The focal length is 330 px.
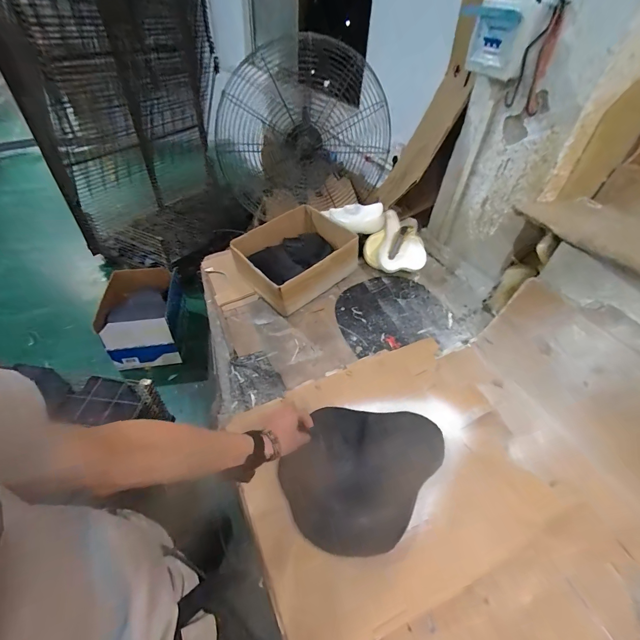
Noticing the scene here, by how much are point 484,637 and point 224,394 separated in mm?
702

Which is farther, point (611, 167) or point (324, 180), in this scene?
point (324, 180)

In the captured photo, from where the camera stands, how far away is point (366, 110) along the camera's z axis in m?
1.277

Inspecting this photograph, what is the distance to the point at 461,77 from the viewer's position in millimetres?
1209

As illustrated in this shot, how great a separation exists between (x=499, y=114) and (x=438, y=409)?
816 mm

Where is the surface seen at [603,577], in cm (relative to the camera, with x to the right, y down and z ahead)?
(50.6, 46.0, 58.7)

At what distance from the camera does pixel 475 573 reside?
570 mm

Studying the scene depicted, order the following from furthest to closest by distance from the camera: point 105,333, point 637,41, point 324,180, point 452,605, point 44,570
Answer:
point 324,180
point 105,333
point 637,41
point 452,605
point 44,570

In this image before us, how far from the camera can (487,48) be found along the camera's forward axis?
823mm

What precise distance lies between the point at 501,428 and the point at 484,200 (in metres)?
0.696

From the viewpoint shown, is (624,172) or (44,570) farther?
(624,172)

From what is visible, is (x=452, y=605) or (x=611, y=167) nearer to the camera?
(x=452, y=605)

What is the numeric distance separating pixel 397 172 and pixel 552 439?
1268 millimetres

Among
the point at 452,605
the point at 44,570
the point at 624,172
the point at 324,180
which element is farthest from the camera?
the point at 324,180

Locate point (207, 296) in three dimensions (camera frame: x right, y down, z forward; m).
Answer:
(-0.391, -0.082, 1.144)

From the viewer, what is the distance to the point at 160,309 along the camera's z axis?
2067 mm

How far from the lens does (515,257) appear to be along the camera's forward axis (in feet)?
3.306

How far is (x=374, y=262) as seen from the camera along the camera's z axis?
1.141 meters

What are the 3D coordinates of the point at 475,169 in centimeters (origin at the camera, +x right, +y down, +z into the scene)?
(48.2, -46.6, 101.5)

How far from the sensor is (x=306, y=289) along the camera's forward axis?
39.44 inches

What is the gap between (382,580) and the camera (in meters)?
0.556

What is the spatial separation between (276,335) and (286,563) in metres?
0.564

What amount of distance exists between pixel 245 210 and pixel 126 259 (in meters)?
0.947
